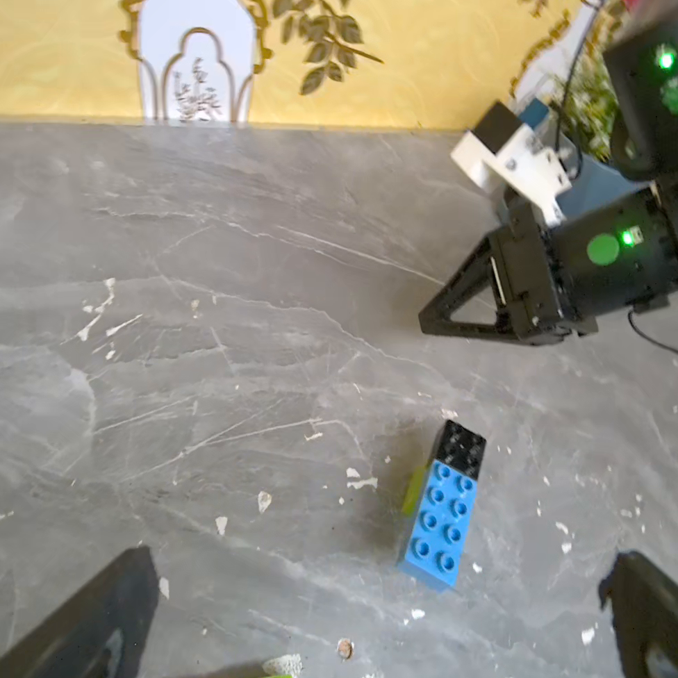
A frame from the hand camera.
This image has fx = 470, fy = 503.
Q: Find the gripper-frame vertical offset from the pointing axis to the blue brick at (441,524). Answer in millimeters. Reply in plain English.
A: The gripper should go 145 mm down.
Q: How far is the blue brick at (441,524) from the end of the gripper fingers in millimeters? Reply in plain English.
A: Distance from the fingertips to the blue brick at (441,524): 203 mm.
